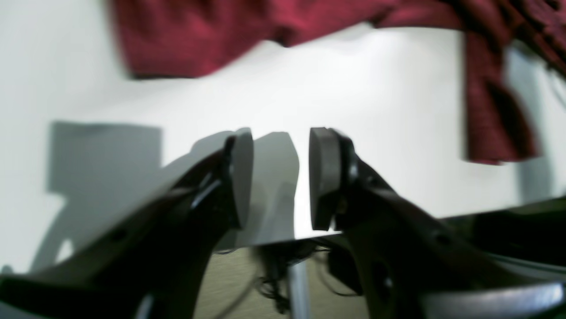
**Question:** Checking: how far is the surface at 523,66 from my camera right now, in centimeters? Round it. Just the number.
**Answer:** 21

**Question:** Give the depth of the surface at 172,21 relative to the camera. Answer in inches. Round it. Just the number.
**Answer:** 5

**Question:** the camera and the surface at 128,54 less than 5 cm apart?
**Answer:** no

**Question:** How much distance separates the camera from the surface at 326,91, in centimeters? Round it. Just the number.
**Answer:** 15

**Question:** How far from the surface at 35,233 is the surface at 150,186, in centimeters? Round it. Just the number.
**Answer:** 5

